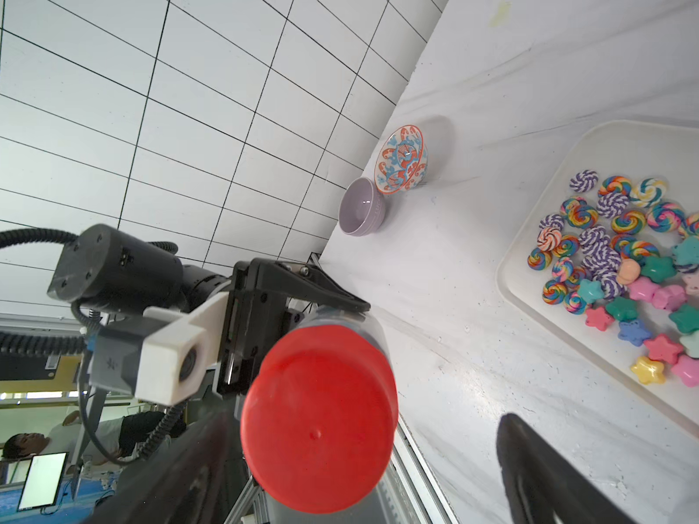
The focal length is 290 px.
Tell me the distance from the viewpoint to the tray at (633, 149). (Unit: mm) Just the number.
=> 300
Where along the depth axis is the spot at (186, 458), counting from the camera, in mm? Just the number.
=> 77
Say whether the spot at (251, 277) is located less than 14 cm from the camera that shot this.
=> No.
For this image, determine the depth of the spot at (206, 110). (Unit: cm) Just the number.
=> 56.4
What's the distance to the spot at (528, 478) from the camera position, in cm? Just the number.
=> 7.6
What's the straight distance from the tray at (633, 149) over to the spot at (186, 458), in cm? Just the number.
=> 44.0
